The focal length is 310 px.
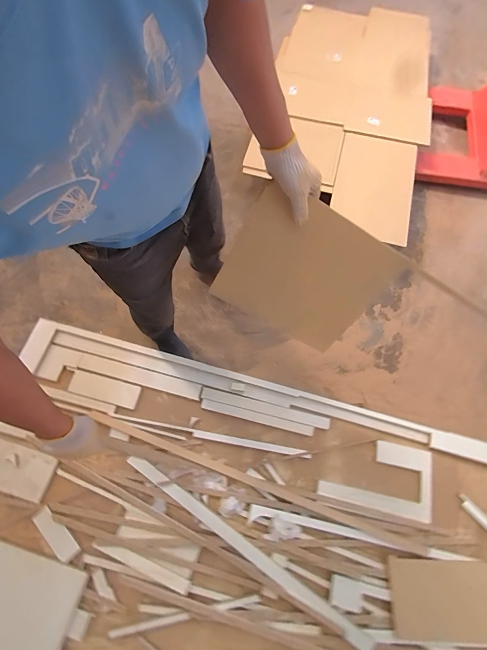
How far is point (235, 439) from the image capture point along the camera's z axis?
3.618 feet

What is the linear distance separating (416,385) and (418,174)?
1079 millimetres

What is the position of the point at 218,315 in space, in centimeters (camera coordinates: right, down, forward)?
(-11.2, -4.2, 141.3)

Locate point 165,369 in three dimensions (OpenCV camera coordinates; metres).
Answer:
(-0.296, 0.167, 1.182)

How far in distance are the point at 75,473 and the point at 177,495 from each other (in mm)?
351

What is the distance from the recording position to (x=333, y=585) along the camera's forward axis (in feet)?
3.095

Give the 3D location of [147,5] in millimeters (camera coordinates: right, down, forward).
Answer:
(-62, -207, 202)

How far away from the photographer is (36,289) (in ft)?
4.648

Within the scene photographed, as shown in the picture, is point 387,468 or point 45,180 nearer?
point 45,180

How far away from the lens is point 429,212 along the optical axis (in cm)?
165.5

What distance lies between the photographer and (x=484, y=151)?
160.7 cm

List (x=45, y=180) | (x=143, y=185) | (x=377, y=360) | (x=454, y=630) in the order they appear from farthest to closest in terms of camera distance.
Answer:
(x=377, y=360), (x=454, y=630), (x=143, y=185), (x=45, y=180)

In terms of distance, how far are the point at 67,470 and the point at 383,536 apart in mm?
1058

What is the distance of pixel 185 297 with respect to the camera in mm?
1426

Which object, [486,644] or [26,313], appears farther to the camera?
[26,313]

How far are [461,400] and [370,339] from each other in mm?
430

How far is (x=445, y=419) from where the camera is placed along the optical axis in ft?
4.122

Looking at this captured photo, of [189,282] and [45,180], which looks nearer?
[45,180]

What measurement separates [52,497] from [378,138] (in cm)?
213.3

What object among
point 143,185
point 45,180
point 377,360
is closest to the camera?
point 45,180

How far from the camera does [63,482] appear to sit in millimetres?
1029

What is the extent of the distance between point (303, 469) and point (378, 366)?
1.848 feet

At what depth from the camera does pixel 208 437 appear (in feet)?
3.621
